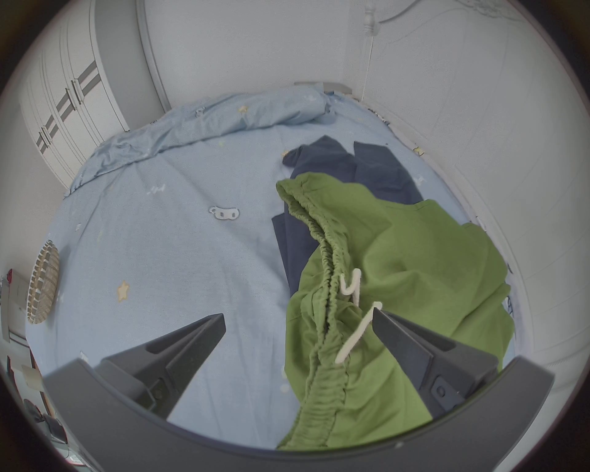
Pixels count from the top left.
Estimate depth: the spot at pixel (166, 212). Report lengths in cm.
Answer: 26.0 cm.
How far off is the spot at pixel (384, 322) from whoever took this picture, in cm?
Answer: 7.5 cm.
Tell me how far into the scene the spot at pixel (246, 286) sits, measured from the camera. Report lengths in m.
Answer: 0.193 m.
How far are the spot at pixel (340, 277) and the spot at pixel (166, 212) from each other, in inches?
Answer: 12.9 in.
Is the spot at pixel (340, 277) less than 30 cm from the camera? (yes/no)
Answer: Yes.
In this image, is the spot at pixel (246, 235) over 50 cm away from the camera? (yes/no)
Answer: No.
